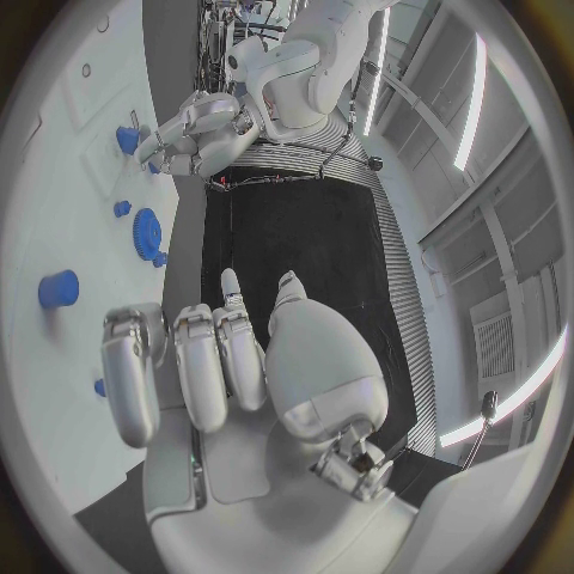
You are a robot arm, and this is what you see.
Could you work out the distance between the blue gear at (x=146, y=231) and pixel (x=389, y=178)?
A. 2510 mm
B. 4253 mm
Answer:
A
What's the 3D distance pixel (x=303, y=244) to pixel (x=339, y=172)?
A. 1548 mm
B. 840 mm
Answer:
B
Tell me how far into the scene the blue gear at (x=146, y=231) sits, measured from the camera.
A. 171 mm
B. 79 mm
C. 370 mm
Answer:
A
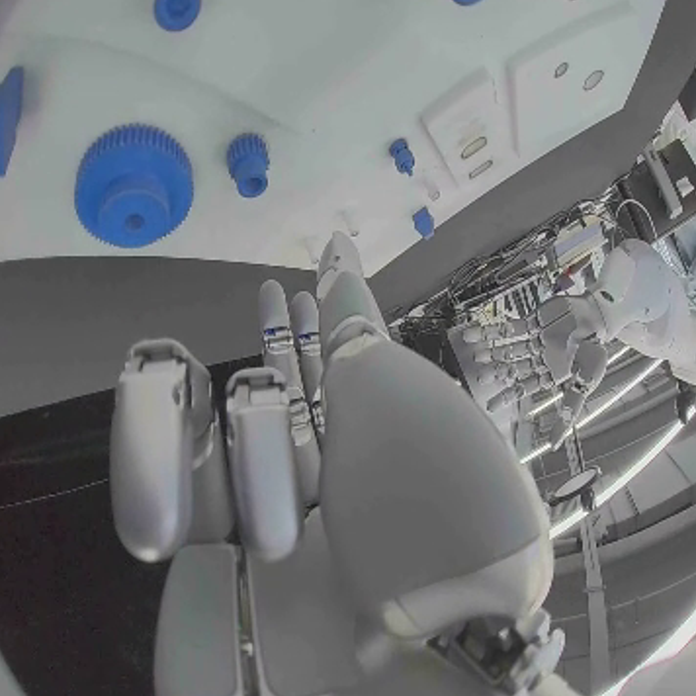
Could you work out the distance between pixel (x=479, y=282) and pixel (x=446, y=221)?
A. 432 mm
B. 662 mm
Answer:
A
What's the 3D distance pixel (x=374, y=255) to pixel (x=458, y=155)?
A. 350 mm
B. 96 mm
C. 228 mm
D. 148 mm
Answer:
D
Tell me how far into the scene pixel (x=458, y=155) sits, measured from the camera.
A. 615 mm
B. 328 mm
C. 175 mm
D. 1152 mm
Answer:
C
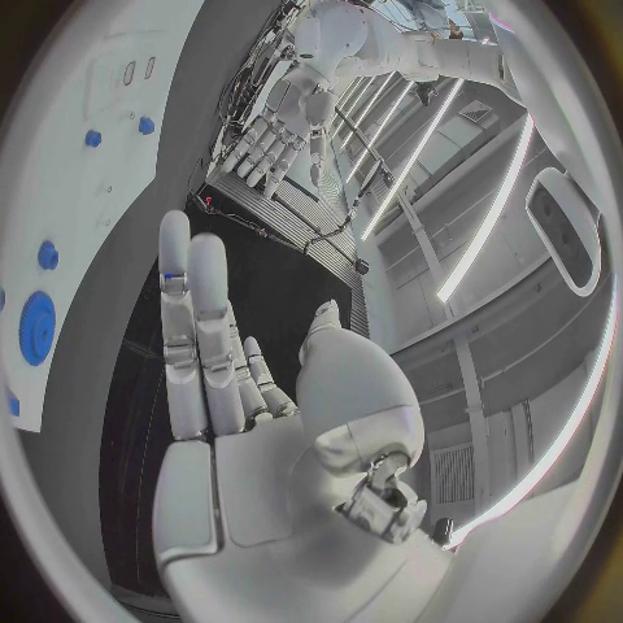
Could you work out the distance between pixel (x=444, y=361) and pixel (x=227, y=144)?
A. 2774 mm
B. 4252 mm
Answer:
A
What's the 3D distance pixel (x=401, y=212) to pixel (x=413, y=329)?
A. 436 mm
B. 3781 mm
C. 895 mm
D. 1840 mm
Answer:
D
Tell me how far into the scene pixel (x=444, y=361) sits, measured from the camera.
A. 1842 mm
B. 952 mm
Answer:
A
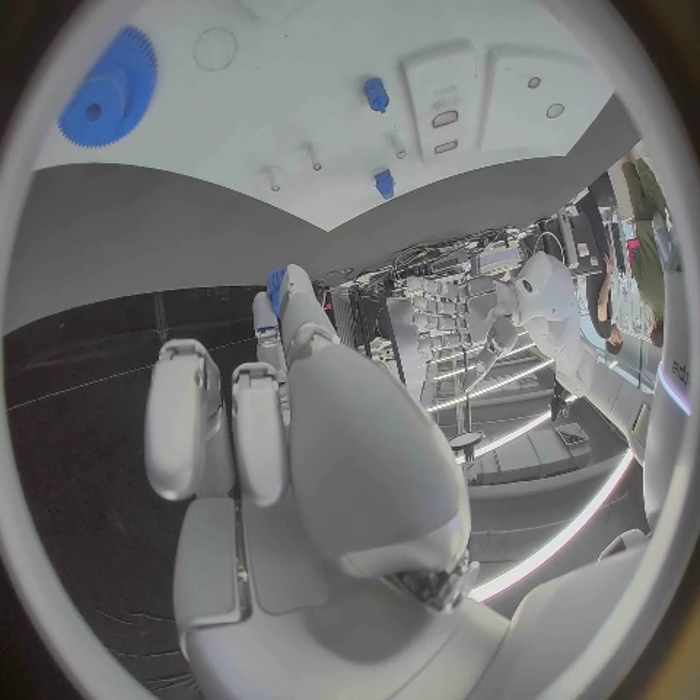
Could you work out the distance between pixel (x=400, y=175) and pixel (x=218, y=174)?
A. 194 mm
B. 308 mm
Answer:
A
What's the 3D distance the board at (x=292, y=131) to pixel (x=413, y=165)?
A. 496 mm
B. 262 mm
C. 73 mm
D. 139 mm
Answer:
D
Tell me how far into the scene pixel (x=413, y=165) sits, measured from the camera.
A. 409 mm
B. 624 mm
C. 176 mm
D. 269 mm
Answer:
C
